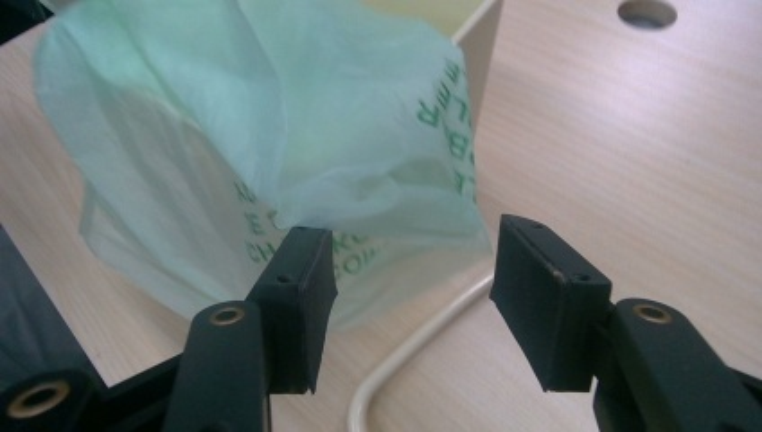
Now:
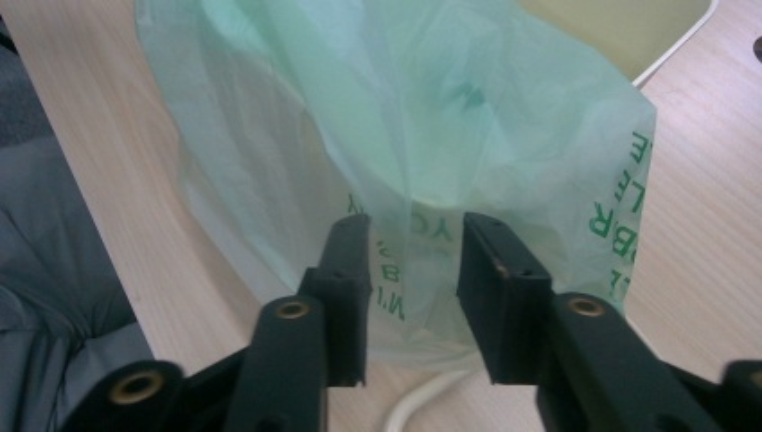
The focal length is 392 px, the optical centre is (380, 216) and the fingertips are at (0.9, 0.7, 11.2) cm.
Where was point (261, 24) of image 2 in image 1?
[138, 57]
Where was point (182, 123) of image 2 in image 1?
[89, 172]
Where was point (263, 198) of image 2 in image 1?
[176, 221]
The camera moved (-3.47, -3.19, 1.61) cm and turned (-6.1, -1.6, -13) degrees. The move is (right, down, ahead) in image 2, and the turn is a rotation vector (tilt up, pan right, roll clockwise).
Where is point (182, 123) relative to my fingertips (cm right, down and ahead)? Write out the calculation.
In image 1: (89, 172)
Lens distortion: small
Corrected for the turn = (89, 172) rotated by (6.1, 1.6, 13) degrees = (120, 67)
Disparity in x = 120 − 182 = -62 px
Pixels from centre = 120 − 380 = -260 px
Depth = (focal length × move right − pixels from centre × move ahead) / disparity = (392 × (-3.47) − (-260) × 1.61) / (-62) = (-1360.24 − (-418.6)) / (-62) = -941.64 / (-62) = 15.2 cm
Right of the camera = (x − centre x) × depth / focal length = (182 − 380) × 15.2 / 392 = -7.7 cm
Down from the camera = (y − centre y) × depth / focal length = (123 − 216) × 15.2 / 392 = -3.6 cm
Offset = (right, down, depth) − fingertips = (-7.7, -3.6, 15.2) − (0.9, 0.7, 11.2) = (-8.6, -4.3, 4.0) cm
Would the fingertips close on that exact spot? no
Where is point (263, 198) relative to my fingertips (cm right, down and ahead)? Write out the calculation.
In image 1: (176, 221)
Lens distortion: small
Corrected for the turn = (176, 221) rotated by (6.1, 1.6, 13) degrees = (196, 135)
Disparity in x = 196 − 263 = -67 px
Pixels from centre = 196 − 380 = -184 px
Depth = (focal length × move right − pixels from centre × move ahead) / disparity = (392 × (-3.47) − (-184) × 1.61) / (-67) = (-1360.24 − (-296.24)) / (-67) = -1064 / (-67) = 15.9 cm
Right of the camera = (x − centre x) × depth / focal length = (263 − 380) × 15.9 / 392 = -4.7 cm
Down from the camera = (y − centre y) × depth / focal length = (198 − 216) × 15.9 / 392 = -0.7 cm
Offset = (right, down, depth) − fingertips = (-4.7, -0.7, 15.9) − (0.9, 0.7, 11.2) = (-5.6, -1.4, 4.7) cm
Would the fingertips close on that exact spot? no
